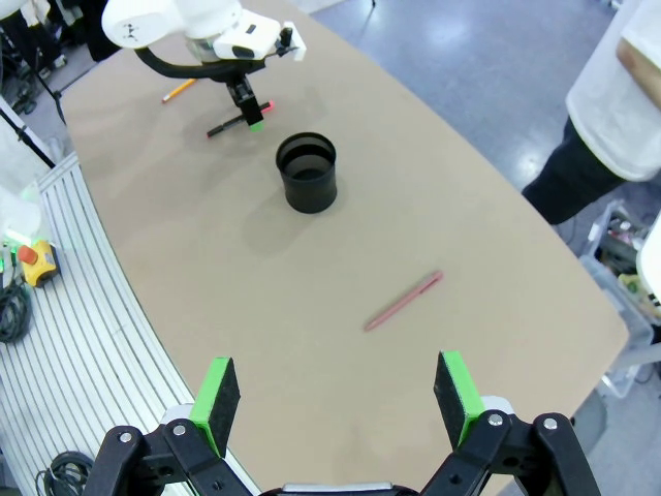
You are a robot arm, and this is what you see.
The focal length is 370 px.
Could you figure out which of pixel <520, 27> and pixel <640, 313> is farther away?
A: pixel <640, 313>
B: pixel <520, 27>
B: pixel <520, 27>
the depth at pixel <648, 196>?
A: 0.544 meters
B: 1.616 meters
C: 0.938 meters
B: 1.616 meters
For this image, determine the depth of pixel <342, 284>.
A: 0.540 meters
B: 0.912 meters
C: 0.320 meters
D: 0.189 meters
A: 0.540 meters
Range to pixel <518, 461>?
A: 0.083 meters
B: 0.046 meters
A: 0.083 meters
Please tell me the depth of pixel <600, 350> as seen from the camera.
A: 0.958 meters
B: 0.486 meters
B: 0.486 meters
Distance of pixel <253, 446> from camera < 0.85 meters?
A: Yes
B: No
A: Yes
